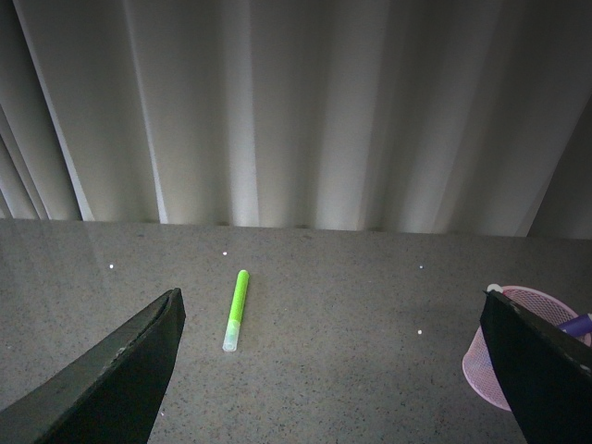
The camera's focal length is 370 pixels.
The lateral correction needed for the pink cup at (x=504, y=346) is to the right.
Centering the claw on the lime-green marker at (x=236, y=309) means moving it 8 centimeters to the left and 25 centimeters down.
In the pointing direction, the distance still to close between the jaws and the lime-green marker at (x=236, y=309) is 28 centimeters.
